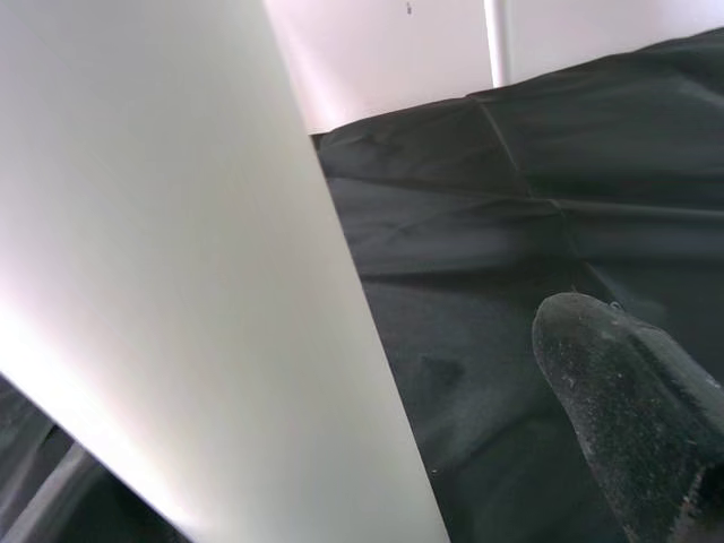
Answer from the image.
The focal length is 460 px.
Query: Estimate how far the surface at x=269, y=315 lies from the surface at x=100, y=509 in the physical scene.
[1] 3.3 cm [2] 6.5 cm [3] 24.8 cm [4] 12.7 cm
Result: [1] 3.3 cm
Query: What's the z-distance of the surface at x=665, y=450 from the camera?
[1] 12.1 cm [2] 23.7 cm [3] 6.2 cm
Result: [3] 6.2 cm
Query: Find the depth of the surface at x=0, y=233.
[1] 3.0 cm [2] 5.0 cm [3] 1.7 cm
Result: [2] 5.0 cm
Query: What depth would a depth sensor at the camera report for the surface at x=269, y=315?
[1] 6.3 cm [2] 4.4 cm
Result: [1] 6.3 cm
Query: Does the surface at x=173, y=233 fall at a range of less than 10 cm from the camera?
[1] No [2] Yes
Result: [2] Yes
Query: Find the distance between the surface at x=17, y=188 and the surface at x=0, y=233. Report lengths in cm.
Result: 0.5 cm
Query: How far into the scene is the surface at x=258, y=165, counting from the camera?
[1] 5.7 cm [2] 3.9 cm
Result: [1] 5.7 cm
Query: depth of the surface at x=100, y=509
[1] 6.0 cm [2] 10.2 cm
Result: [1] 6.0 cm
